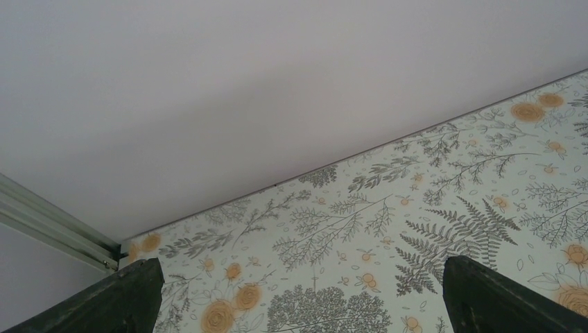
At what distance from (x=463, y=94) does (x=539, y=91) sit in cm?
12.2

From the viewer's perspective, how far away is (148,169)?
37.8 centimetres

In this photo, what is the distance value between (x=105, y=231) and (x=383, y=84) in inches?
17.37

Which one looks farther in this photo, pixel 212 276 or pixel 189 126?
pixel 212 276

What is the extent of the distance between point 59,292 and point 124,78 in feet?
0.92

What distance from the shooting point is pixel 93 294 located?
0.225 ft

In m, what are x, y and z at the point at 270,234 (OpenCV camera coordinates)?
(-0.033, 0.091, 0.395)

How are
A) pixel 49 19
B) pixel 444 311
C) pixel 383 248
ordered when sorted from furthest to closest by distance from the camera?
pixel 383 248 → pixel 444 311 → pixel 49 19

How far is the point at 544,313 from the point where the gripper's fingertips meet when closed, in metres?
0.06

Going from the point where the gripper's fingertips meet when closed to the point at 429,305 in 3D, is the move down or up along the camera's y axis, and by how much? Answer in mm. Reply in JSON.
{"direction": "down", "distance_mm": 108}

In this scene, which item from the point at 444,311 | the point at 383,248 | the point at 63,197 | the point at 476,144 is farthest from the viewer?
the point at 476,144

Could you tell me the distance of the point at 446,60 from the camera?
0.38m

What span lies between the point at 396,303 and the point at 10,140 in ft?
1.42

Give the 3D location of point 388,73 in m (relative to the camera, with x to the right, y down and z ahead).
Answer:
(0.115, -0.114, 0.369)

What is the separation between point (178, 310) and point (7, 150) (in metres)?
0.25

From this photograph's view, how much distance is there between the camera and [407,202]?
0.38 meters

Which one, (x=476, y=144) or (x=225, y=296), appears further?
(x=476, y=144)

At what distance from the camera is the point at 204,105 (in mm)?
337

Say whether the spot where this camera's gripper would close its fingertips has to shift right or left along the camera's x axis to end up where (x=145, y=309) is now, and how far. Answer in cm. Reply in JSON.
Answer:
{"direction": "left", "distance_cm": 4.5}

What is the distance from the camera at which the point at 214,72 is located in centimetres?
31.4

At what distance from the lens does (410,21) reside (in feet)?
1.07

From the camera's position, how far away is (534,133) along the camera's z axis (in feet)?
1.31

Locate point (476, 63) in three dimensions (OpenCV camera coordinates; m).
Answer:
(0.239, -0.135, 0.393)

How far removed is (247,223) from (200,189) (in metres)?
0.08

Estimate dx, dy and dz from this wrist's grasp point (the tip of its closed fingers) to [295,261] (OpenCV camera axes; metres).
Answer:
(-0.001, 0.082, 0.270)

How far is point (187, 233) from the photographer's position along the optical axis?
426 mm

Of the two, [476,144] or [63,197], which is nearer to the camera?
[63,197]
